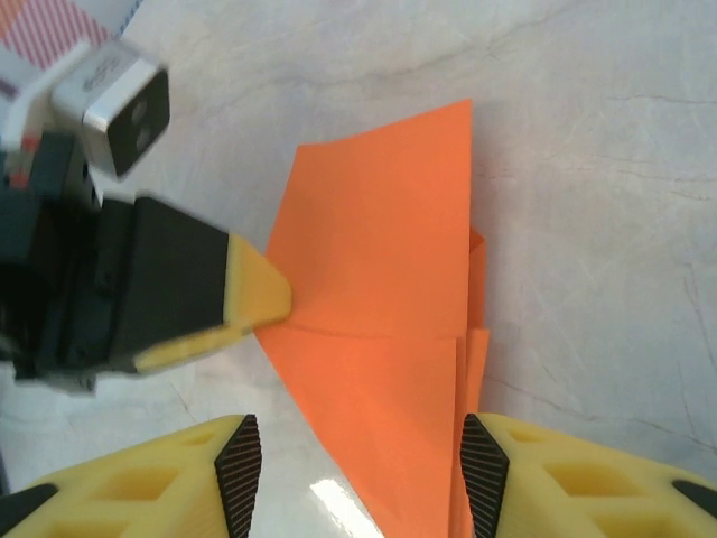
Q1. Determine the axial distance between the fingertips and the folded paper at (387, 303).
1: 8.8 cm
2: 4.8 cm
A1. 1: 8.8 cm

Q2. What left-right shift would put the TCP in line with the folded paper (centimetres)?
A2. 1.2 cm to the right.

